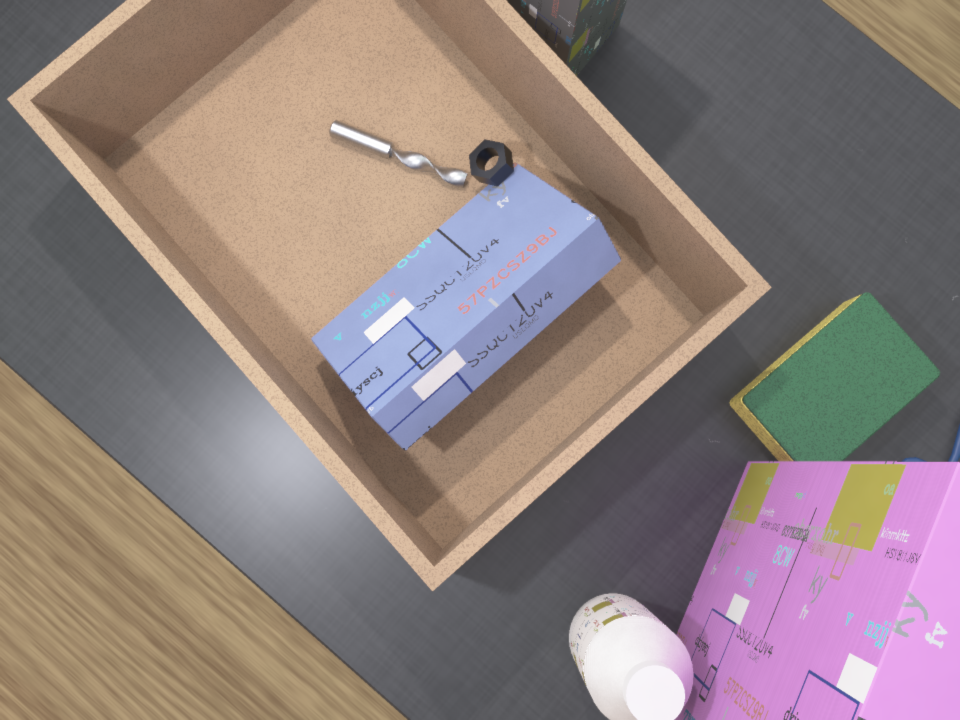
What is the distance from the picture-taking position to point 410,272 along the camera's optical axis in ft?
2.159

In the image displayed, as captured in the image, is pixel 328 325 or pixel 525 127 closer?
pixel 328 325

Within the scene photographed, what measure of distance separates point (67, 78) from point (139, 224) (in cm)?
10.0

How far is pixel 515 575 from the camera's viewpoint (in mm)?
681

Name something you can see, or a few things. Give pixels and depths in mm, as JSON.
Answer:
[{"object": "nut", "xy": [484, 157], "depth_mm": 673}, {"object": "box", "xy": [465, 302], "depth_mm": 616}]

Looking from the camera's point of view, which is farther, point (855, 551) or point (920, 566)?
point (855, 551)

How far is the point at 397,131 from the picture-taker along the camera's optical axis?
709 millimetres

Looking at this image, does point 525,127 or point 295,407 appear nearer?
point 295,407

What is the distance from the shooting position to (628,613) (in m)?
0.591

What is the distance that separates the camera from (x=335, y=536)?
2.245ft

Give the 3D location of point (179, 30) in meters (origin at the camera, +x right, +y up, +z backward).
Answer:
(-0.193, 0.211, -0.645)

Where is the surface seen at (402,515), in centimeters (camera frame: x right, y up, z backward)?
(-4.8, -9.7, -62.4)

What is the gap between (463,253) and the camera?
64.5 centimetres

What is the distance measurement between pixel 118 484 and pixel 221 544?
0.900 metres

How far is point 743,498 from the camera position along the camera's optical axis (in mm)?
659

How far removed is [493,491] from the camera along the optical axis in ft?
2.244

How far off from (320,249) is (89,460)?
0.964 metres

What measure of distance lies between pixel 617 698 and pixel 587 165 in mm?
336
